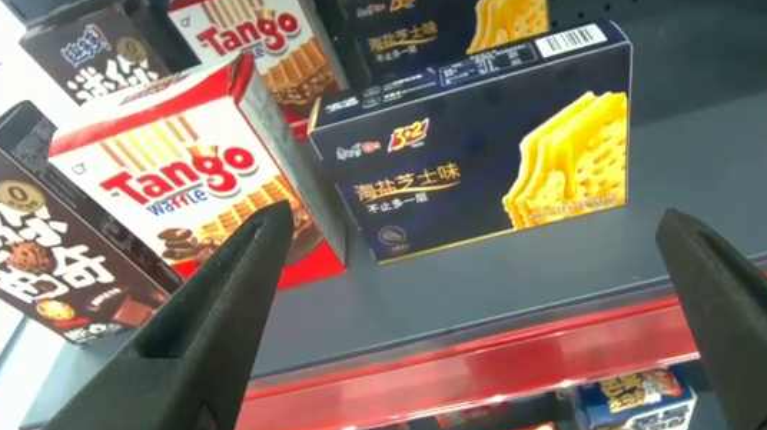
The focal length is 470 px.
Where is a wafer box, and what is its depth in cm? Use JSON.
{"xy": [168, 172], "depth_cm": 22.5}
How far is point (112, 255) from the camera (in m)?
0.273
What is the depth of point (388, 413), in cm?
27.1
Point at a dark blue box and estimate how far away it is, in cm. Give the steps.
Pixel: (472, 156)
Opposite edges: (334, 181), (629, 105)
Span in pixels = sqrt((629 - 334)**2 + (181 - 105)**2) = 305 px
True span ~ 16.0 cm
Distance from the camera = focal length * true span / span in pixels = 470 * 16.0 / 305 = 24.7 cm
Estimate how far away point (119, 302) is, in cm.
30.0
